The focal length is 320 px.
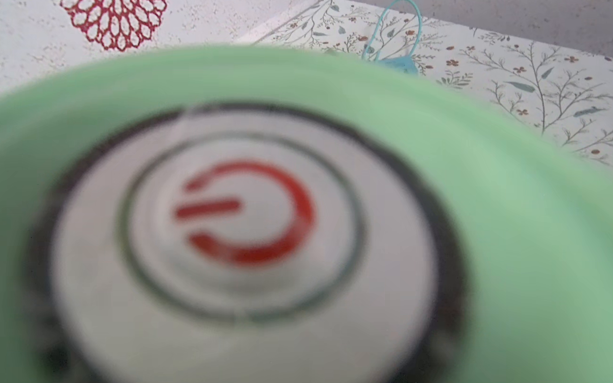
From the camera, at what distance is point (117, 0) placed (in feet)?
1.393

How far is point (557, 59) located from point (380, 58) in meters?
0.211

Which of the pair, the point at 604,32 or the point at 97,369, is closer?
the point at 97,369

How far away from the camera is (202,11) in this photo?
534mm

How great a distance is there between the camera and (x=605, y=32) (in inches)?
21.76

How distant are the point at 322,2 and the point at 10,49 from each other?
538mm

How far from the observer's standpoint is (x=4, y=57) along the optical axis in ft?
1.124

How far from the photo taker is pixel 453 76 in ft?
1.586

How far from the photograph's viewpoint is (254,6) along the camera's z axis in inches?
24.22

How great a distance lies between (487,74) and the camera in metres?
0.479

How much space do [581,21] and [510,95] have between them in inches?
8.72

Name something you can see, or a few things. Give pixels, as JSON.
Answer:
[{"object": "red power sign", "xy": [245, 243]}]

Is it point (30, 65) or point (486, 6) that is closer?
point (30, 65)

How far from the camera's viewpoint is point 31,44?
36.1cm

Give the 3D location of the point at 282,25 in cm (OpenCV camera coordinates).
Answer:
(-5.8, -31.8, 67.1)

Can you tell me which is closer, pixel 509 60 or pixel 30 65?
pixel 30 65

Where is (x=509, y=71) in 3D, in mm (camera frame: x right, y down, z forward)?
(251, -142, 479)

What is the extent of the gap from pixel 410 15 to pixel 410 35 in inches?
2.30
